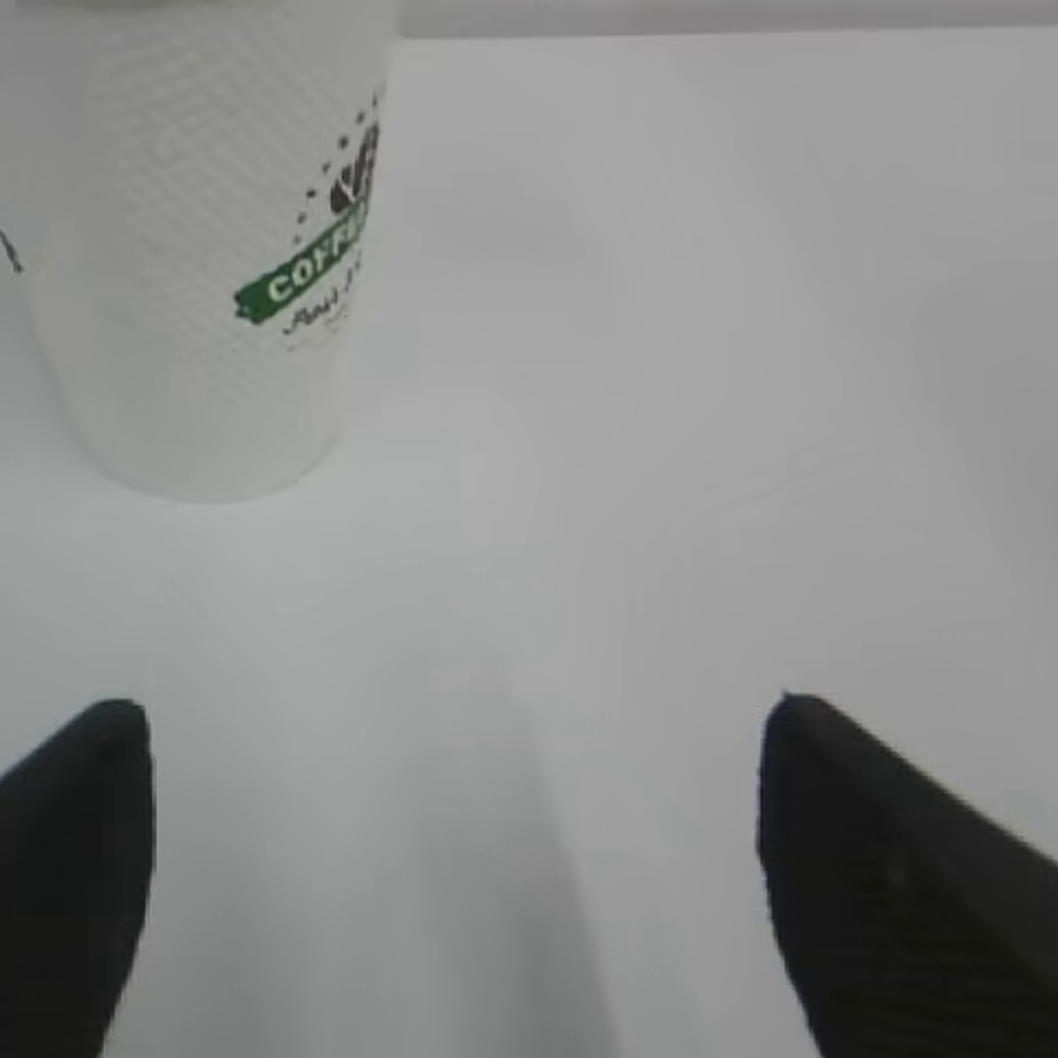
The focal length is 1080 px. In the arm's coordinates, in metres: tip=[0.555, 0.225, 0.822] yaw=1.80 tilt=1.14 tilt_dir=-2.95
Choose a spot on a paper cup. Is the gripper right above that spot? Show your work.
Paper cup: pixel (170, 153)
Where the gripper would land: (414, 995)
Gap right in the picture ~ -0.045 m
Gap up in the picture ~ 0.085 m
Picture right, in the arm's axes = (cos(yaw), sin(yaw)) = (cos(1.80), sin(1.80)) = (-0.227, 0.974)
Picture up, in the arm's axes = (-sin(yaw), cos(yaw)) = (-0.974, -0.227)
Move = gap right * picture right + gap up * picture up = -0.045 * (-0.227, 0.974) + 0.085 * (-0.974, -0.227) = (-0.073, -0.063) m
New position = tip + move = (0.555, 0.225) + (-0.073, -0.063) = (0.482, 0.162) m
Length of the move = sqrt((-0.073)**2 + (-0.063)**2) = 0.096 m
Lined up (within 0.02 m)? 0.096 >= 0.02, so no
